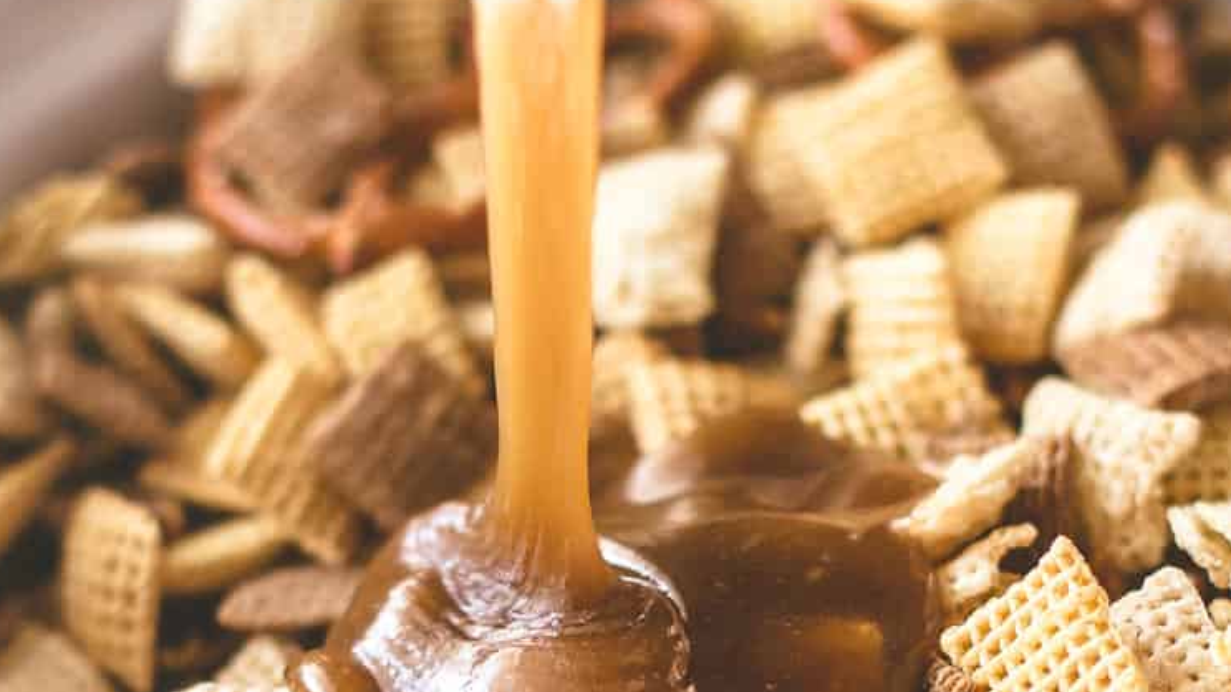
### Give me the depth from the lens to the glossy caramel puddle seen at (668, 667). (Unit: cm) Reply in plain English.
Looking through the camera, the glossy caramel puddle seen at (668, 667) is about 45.2 centimeters away.

